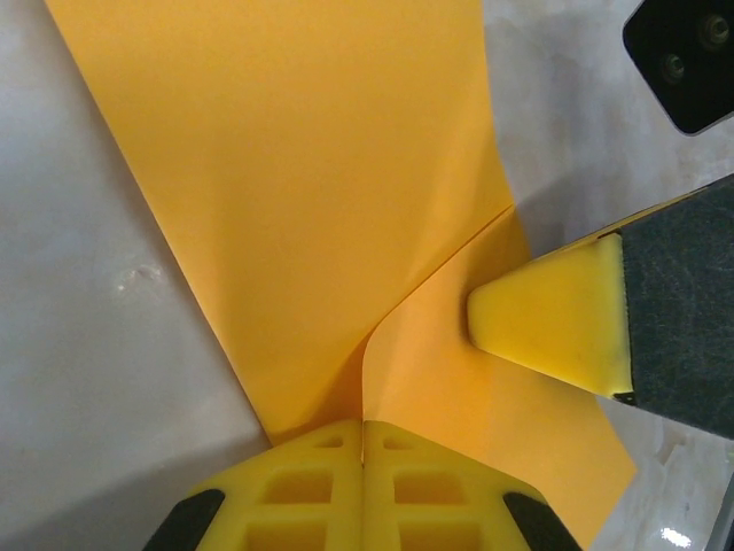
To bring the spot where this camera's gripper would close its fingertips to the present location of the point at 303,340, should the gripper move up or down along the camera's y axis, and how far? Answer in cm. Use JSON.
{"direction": "up", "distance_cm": 2.2}

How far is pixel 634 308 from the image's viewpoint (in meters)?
0.091

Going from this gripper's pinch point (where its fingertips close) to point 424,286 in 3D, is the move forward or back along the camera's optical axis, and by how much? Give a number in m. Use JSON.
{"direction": "forward", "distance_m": 0.019}

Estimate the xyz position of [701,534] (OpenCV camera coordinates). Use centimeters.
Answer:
(17.0, 12.6, 22.2)

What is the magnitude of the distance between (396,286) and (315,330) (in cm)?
2.4

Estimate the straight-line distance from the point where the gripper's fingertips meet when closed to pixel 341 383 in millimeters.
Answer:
13

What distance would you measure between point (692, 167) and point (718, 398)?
0.207 m

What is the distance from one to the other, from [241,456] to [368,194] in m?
0.061

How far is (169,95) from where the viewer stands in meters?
0.078

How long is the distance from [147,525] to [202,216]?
0.052 m

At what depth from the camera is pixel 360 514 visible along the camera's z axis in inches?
2.32

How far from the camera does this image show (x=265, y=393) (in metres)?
0.086

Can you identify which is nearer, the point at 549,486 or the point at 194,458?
the point at 194,458

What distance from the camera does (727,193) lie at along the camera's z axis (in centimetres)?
8.8

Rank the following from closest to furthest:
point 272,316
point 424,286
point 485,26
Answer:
point 272,316 < point 424,286 < point 485,26

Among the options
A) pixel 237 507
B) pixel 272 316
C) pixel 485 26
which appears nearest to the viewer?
pixel 237 507

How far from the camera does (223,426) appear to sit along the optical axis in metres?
0.081

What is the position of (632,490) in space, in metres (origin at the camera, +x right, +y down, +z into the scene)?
(0.110, 0.085, 0.179)

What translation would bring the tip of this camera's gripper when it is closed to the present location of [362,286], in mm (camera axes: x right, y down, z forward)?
(0, -33, 7)

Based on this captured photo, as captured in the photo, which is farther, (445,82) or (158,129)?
(445,82)

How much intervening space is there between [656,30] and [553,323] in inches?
3.93

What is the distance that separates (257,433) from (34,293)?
4.4cm

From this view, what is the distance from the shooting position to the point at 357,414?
9.8 cm

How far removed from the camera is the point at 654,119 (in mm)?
211

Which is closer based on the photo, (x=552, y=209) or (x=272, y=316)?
(x=272, y=316)

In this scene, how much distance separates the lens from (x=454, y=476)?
2.77 inches

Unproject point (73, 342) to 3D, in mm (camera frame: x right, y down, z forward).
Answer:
(-43, 10, 68)
